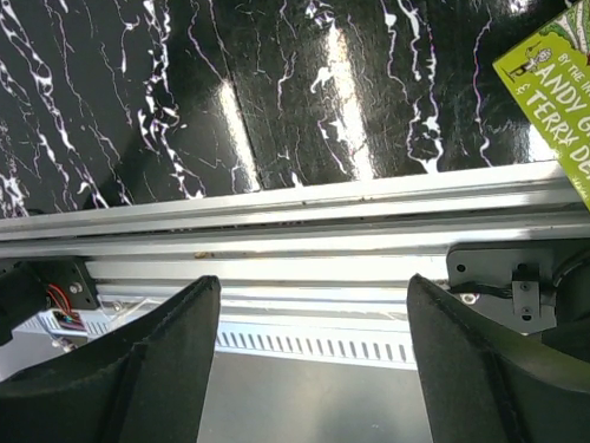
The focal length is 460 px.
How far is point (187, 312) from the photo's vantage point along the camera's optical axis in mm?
113

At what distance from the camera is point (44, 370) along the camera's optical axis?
0.257 feet

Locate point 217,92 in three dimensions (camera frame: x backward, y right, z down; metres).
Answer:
(-0.361, -0.060, -0.100)

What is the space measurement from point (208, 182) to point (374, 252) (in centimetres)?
15.5

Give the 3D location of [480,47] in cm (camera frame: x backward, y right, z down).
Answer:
(-26.6, 10.9, -10.2)

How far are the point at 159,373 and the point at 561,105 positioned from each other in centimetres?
24.2

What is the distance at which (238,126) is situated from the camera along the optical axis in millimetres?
366

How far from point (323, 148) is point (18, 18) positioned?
1.007 ft

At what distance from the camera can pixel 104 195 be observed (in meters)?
0.474

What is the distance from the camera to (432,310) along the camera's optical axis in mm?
116

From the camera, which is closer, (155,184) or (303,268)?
(303,268)

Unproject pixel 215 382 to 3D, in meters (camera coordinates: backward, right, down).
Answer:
(-0.526, -0.090, 0.182)

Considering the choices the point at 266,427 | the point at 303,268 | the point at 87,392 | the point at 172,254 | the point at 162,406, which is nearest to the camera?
the point at 87,392

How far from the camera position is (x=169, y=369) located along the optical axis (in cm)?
10.0

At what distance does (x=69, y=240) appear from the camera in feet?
1.787

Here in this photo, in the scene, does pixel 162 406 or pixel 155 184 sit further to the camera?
pixel 155 184

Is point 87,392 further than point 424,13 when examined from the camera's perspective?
No

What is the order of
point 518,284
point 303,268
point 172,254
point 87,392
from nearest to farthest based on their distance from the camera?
point 87,392, point 518,284, point 303,268, point 172,254

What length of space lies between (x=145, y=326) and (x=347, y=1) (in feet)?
0.841

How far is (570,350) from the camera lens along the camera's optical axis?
0.631ft

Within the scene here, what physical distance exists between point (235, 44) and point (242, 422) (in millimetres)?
412

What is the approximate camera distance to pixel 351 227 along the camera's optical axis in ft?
1.200

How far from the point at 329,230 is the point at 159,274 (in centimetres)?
20.9
